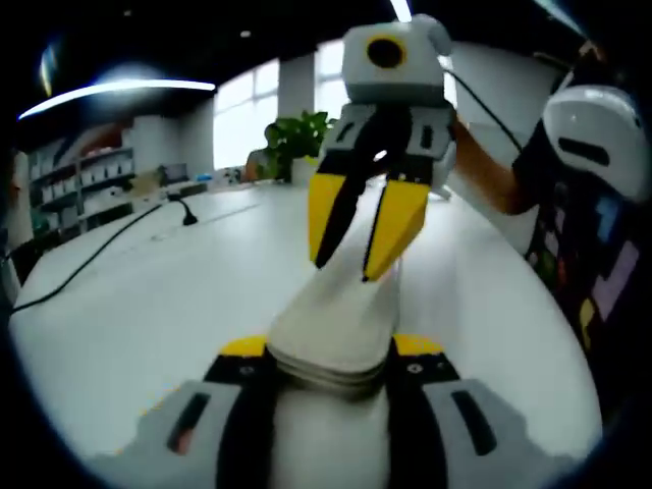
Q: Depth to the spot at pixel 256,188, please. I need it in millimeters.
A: About 928 millimeters
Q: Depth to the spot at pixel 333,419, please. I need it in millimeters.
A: About 73 millimeters
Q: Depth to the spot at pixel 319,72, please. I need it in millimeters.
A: About 2388 millimeters
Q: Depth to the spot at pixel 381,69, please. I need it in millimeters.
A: About 110 millimeters
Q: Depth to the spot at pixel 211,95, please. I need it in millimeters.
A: About 3245 millimeters
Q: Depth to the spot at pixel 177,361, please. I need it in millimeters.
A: About 92 millimeters
